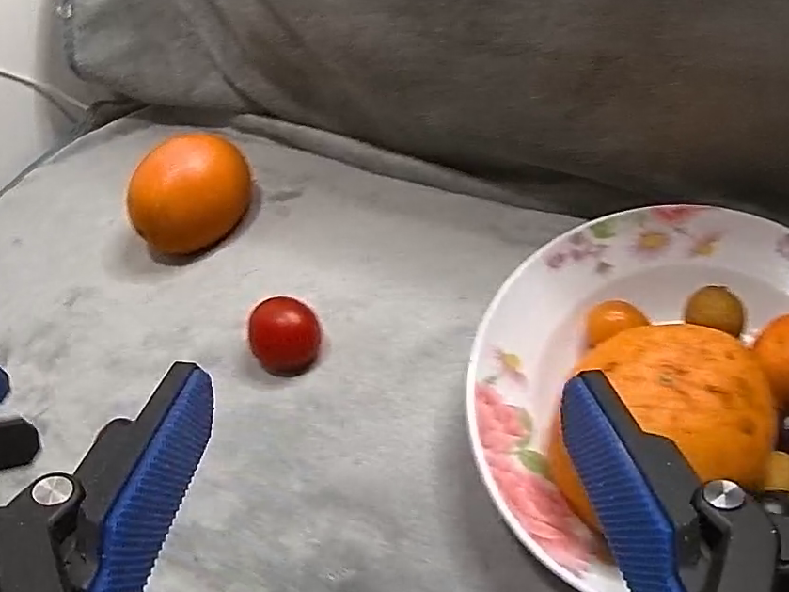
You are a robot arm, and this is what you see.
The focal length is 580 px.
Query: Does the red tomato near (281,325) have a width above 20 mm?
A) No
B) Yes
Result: B
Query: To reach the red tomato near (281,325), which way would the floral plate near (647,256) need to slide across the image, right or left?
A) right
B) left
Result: B
